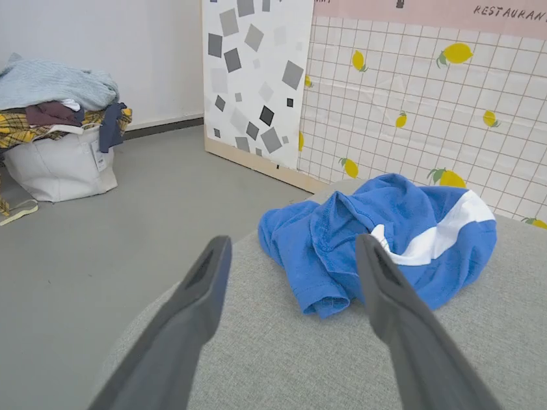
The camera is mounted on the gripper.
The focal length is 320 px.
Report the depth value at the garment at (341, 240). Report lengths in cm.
roughly 32 centimeters
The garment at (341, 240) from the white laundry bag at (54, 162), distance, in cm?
roughly 110 centimeters
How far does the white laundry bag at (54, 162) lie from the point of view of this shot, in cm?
roughly 103 centimeters
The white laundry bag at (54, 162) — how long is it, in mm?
roughly 341 millimeters
